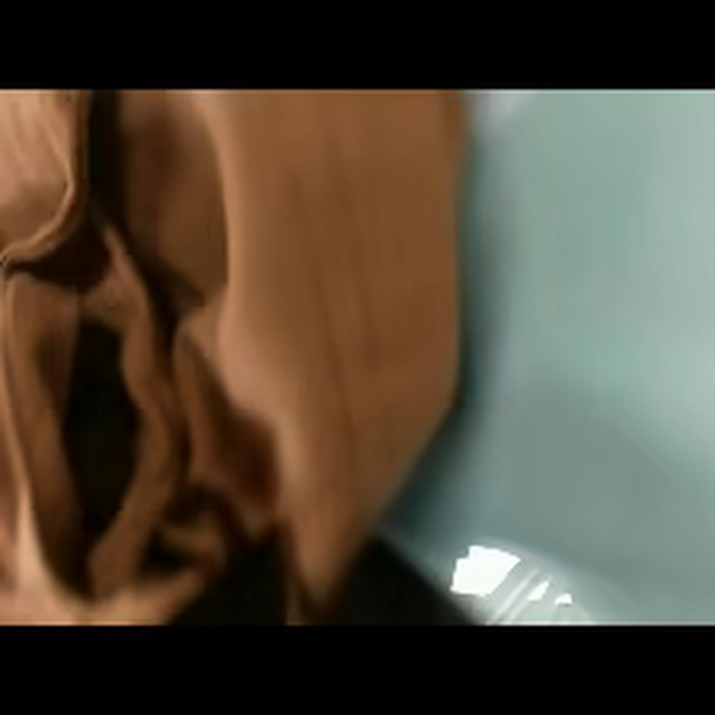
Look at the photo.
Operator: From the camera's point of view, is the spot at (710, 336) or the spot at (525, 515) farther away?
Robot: The spot at (525, 515) is the more distant one.
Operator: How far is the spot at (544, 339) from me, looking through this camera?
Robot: It's about 5.1 inches away.
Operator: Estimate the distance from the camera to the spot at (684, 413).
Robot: Its depth is about 4.7 inches.
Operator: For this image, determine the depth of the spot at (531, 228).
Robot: The camera is 4.8 inches from the spot at (531, 228).
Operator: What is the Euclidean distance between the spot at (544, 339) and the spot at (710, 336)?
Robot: About 1.0 inches.
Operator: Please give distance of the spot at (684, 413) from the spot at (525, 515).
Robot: Around 1.6 inches, point to point.
